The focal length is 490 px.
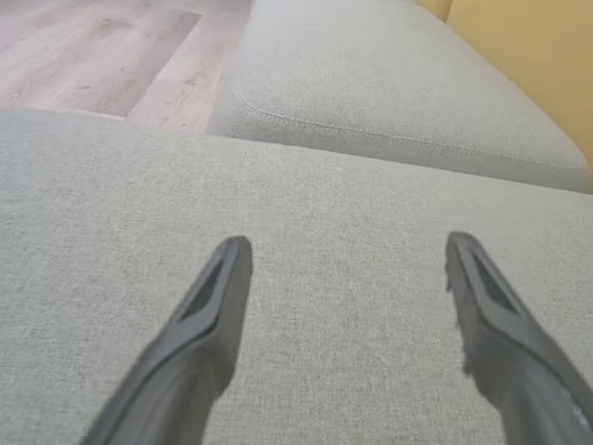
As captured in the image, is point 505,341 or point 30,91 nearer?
point 505,341

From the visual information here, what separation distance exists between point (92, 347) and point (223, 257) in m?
0.17

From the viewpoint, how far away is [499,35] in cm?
115.3

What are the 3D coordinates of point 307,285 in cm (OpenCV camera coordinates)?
(0.7, 3.7, 29.2)

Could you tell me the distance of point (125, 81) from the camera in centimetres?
149.4

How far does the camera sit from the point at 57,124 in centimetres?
44.1

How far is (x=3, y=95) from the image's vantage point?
1.28 metres

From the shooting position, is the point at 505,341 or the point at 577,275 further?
the point at 577,275

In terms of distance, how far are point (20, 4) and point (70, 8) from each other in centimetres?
17.2

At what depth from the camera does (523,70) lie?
1.01 m

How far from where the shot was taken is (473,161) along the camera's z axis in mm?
647

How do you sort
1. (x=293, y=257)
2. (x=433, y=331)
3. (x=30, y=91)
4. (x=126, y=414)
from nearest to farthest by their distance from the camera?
(x=126, y=414) < (x=433, y=331) < (x=293, y=257) < (x=30, y=91)

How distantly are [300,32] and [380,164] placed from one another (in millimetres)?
501

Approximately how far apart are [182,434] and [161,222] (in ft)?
0.87

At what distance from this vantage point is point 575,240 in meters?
0.38

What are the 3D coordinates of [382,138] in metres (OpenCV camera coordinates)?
(0.113, -0.110, 0.634)

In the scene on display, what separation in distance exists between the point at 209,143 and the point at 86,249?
7.33 inches

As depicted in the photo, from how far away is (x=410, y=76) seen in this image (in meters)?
0.75

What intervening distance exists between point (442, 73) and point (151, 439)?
824 mm

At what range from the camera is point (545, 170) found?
0.66 m

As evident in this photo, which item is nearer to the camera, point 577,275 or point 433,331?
point 433,331

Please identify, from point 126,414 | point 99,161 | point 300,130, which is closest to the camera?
point 126,414

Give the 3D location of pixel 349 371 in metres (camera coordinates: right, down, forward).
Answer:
(0.027, 0.075, 0.248)
